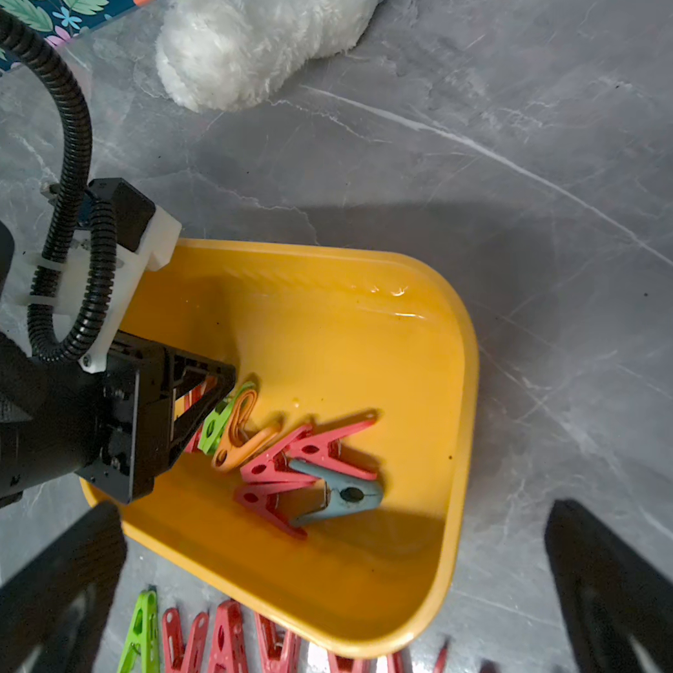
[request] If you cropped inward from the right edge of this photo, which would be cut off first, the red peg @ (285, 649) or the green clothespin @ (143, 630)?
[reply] The red peg.
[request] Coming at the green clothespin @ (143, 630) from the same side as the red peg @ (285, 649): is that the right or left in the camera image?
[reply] Right.
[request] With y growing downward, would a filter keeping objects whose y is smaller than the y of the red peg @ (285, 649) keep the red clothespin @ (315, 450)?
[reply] Yes.
